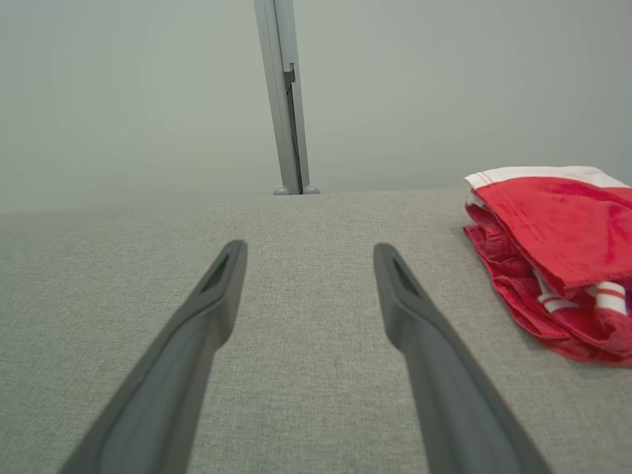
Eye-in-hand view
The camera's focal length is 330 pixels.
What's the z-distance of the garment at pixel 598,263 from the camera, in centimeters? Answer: Roughly 19.5 cm.
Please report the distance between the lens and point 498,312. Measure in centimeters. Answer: Roughly 24.1 cm.
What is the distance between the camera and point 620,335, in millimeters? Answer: Roughly 177 mm.
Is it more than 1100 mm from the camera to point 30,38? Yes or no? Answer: No.
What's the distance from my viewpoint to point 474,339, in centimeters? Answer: Roughly 22.4 cm.
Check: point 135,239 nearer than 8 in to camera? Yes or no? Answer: No.
